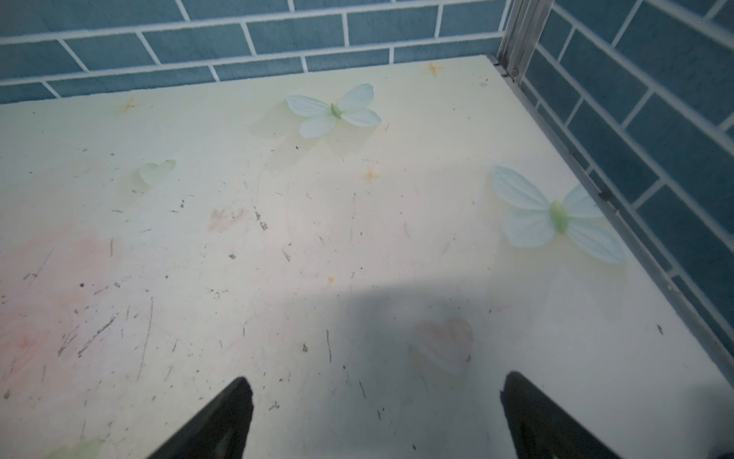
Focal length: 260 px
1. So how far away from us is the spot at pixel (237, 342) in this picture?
About 0.166m.
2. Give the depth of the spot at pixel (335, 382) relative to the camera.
It's 0.152m away.
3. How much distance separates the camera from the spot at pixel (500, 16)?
0.346m.
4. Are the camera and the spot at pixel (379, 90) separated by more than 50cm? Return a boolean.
False
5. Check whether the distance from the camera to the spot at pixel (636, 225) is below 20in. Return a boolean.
True
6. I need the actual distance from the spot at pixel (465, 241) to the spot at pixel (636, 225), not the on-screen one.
Roughly 0.207m in a straight line.
